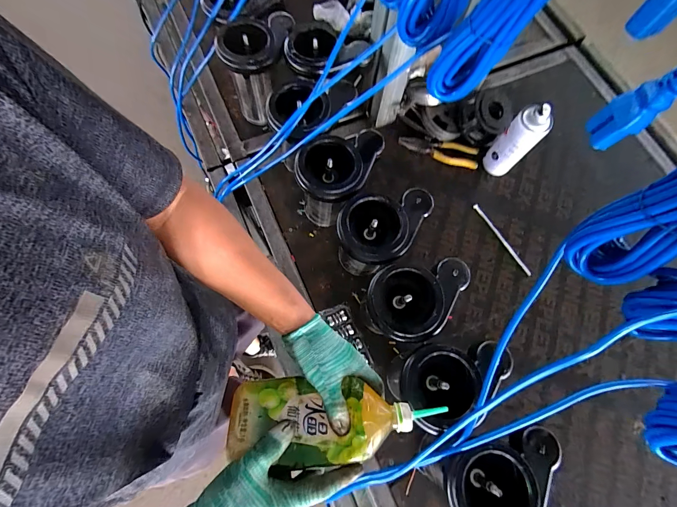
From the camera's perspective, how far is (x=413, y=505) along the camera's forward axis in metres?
0.543

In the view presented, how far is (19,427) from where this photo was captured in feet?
0.672

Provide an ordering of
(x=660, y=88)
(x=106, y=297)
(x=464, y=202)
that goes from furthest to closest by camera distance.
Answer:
(x=464, y=202) > (x=106, y=297) > (x=660, y=88)

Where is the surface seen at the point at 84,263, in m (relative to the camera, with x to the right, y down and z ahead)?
(-0.188, 0.008, 0.232)

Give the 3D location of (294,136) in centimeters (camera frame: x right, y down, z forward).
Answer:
(-7.8, -21.0, 56.4)

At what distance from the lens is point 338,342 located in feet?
1.317

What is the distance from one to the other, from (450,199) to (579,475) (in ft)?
1.898

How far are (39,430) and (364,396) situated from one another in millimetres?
294

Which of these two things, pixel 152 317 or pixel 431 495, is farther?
pixel 431 495

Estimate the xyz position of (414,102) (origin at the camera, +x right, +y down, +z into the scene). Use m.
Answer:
(0.175, -0.350, 0.728)

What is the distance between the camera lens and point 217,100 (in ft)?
2.515

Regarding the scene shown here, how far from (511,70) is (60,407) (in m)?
1.093

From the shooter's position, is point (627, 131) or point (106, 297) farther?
point (106, 297)

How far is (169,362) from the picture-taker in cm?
34.7

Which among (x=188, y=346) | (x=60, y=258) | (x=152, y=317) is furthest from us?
(x=188, y=346)

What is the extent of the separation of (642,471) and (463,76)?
75.5cm

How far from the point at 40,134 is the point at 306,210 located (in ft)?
1.647

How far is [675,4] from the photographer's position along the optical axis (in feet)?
0.583

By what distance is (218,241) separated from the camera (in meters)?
0.388

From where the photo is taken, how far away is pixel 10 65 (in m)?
0.195

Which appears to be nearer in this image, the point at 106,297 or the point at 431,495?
the point at 106,297

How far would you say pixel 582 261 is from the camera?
1.013 ft

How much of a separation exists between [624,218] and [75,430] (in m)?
0.484
